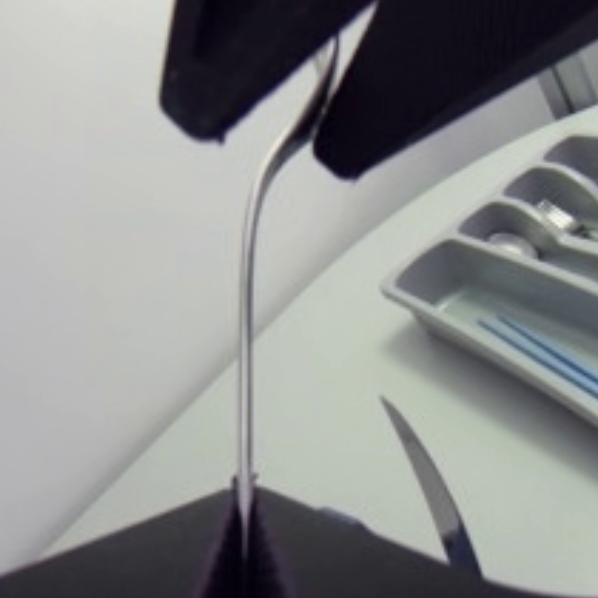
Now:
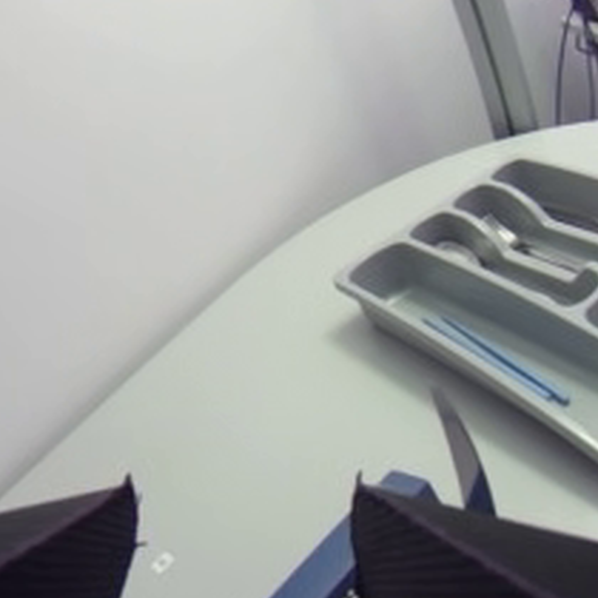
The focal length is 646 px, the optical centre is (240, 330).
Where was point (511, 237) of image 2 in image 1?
[567, 221]
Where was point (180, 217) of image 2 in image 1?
[231, 238]
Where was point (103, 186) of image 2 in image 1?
[146, 214]
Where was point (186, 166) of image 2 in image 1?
[231, 185]
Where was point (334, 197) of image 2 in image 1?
[396, 200]
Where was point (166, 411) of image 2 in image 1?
[223, 438]
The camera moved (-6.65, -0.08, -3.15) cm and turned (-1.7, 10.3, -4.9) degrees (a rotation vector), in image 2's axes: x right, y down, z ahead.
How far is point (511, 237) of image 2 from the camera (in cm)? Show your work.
Match in image 1: (567, 221)
Lens distortion: too large to triangulate
Estimated depth ≈ 64.9 cm
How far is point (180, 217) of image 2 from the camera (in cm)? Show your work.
Match in image 1: (231, 238)
Lens distortion: small
With the camera's turn undone = (231, 238) rotated by (1.7, -10.3, 4.9) degrees = (122, 211)
Disparity in x = 122 - 180 = -58 px
Pixels from centre = 122 - 240 = -118 px
Depth = (focal length * move right - pixels from centre * move ahead) / disparity = (646 * (-6.65) - (-118) * (-3.15)) / (-58) = (-4295.9 - 371.7) / (-58) = -4667.6 / (-58) = 80.5 cm
